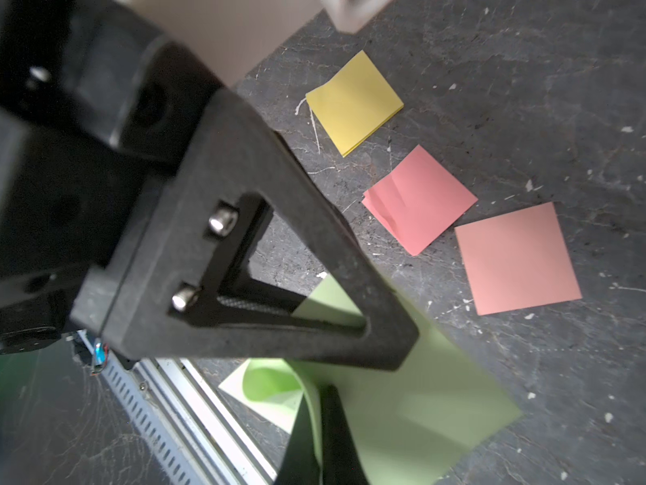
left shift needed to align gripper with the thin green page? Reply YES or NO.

NO

